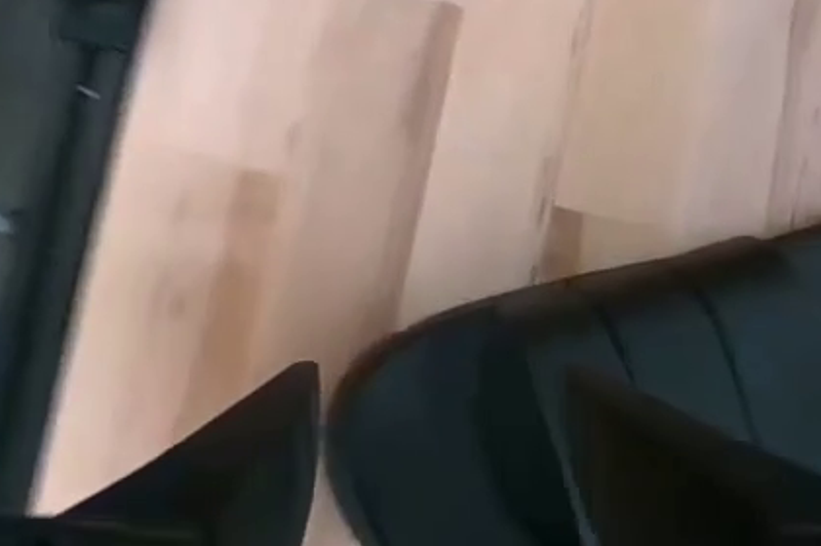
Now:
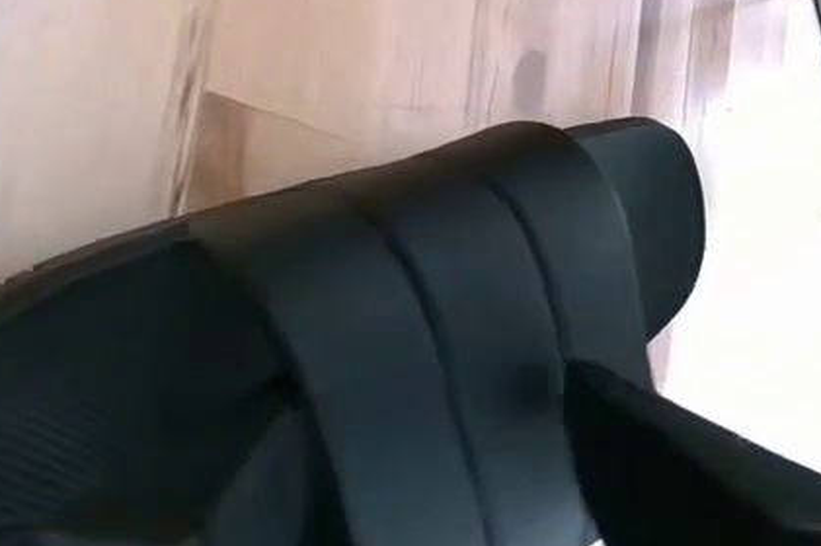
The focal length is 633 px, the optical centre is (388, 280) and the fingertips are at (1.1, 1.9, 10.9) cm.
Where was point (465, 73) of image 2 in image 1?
[768, 170]
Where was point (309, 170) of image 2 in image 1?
[626, 252]
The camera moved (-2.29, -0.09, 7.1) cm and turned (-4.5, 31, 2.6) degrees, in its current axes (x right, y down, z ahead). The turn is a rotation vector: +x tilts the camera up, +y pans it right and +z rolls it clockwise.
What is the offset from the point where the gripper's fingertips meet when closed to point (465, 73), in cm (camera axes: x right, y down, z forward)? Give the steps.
Same point in image 1: (768, 170)
Lens distortion: small
Corrected for the turn = (768, 170) rotated by (4.5, -31, -2.6) degrees = (385, 129)
Shift in x = 385 - 465 = -80 px
Pixels from centre = 385 - 388 = -3 px
Depth = (focal length · move right - pixels from centre · move ahead) / shift = (633 · (-2.29) - (-3) · 7.1) / (-80) = (-1449.57 - (-21.3)) / (-80) = -1428.27 / (-80) = 17.9 cm
Right of the camera = (x - centre x) · depth / focal length = (465 - 388) · 17.9 / 633 = 2.2 cm
Down from the camera = (y - centre y) · depth / focal length = (73 - 280) · 17.9 / 633 = -5.9 cm
Offset = (right, down, depth) - fingertips = (2.2, -5.9, 17.9) - (1.1, 1.9, 10.9) = (1.1, -7.8, 7.0) cm
Would the fingertips close on that exact spot? no
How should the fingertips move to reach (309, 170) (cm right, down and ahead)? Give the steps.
Same point in image 1: (626, 252)
Lens distortion: small
Corrected for the turn = (626, 252) rotated by (4.5, -31, -2.6) degrees = (270, 201)
Shift in x = 270 - 309 = -39 px
Pixels from centre = 270 - 388 = -118 px
Depth = (focal length · move right - pixels from centre · move ahead) / shift = (633 · (-2.29) - (-118) · 7.1) / (-39) = (-1449.57 - (-837.8)) / (-39) = -611.77 / (-39) = 15.7 cm
Right of the camera = (x - centre x) · depth / focal length = (309 - 388) · 15.7 / 633 = -2.0 cm
Down from the camera = (y - centre y) · depth / focal length = (170 - 280) · 15.7 / 633 = -2.7 cm
Offset = (right, down, depth) - fingertips = (-2.0, -2.7, 15.7) - (1.1, 1.9, 10.9) = (-3.1, -4.6, 4.8) cm
Would the fingertips close on that exact spot? no
